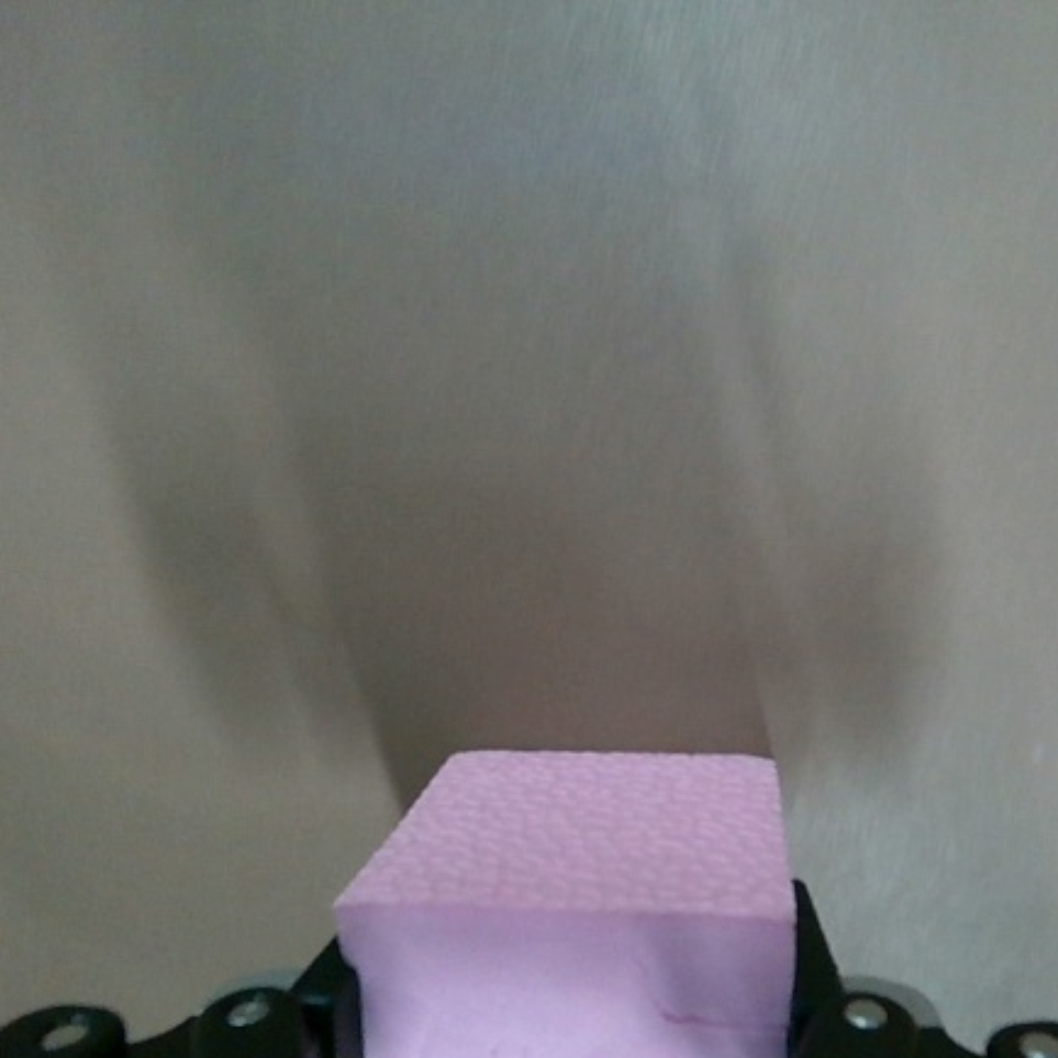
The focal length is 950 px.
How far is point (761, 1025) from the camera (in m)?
0.122
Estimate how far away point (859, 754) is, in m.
0.174
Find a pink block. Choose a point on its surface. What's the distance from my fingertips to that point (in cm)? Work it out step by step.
Where the fingertips would meet: pixel (591, 952), depth ≈ 16.4 cm
Pink block: pixel (571, 927), depth ≈ 12.2 cm
Ahead = object depth − fingertip depth = 12.2 − 16.4 = -4.2 cm
Right of the fingertips ≈ 0.0 cm
Down from the fingertips ≈ -1.9 cm
Straight-line distance = √(ahead² + right² + down²) = √((-4.2)² + 0.0² + (-1.9)²) = 4.6 cm
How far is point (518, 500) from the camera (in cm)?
17.0
